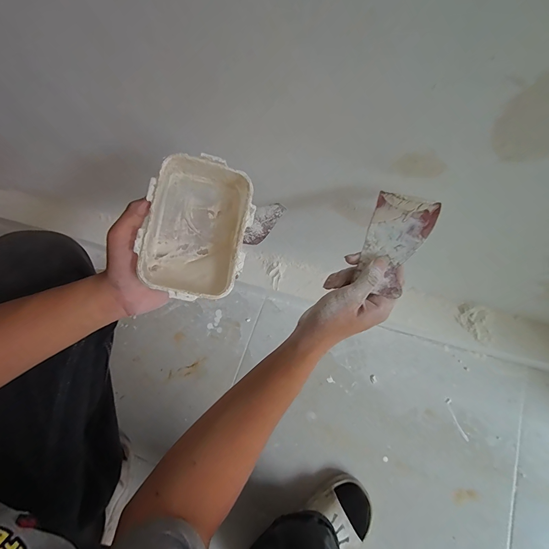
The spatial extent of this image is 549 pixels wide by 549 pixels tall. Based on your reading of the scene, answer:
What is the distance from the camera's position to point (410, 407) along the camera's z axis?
2.225ft

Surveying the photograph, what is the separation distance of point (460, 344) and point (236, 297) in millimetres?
528

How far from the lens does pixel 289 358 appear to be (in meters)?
0.359

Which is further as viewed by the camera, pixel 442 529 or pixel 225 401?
pixel 442 529

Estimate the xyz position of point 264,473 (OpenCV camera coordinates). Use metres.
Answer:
(-0.020, 0.399, 0.632)

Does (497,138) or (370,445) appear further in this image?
(370,445)

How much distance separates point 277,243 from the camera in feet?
2.359

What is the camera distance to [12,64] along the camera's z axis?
0.521m

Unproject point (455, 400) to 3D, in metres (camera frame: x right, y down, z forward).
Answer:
(0.393, 0.273, 0.681)

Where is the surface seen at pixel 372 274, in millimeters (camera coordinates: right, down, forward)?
(109, 0, 348)

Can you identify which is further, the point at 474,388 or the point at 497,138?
the point at 474,388

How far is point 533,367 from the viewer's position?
0.686 metres

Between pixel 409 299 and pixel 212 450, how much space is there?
520 millimetres

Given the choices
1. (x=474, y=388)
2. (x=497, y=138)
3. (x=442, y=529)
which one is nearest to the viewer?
(x=497, y=138)

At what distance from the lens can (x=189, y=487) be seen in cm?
31.4

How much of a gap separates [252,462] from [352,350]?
429 millimetres

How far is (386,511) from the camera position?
0.622 metres

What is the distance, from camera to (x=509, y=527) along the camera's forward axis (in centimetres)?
59.5

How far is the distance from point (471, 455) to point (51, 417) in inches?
29.06

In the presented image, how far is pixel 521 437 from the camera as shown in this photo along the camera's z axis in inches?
25.66

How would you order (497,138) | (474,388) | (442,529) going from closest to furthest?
(497,138), (442,529), (474,388)

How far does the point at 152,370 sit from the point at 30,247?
0.434m

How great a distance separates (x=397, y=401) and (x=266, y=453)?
301mm
